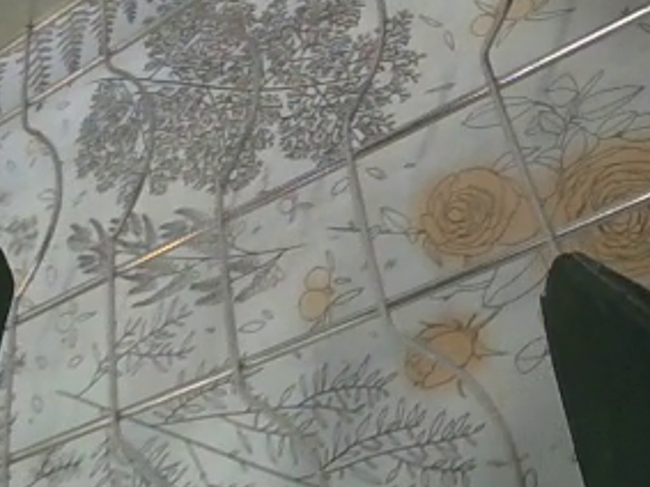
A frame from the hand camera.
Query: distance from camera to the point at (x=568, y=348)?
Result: Roughly 14.3 cm.
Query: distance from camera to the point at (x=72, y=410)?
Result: Roughly 29.9 cm.
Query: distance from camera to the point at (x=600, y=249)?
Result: Roughly 22.1 cm.
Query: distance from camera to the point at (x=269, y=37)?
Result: Roughly 31.7 cm.
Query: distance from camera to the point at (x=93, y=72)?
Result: Roughly 37.1 cm.
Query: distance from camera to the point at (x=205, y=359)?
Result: Roughly 27.6 cm.
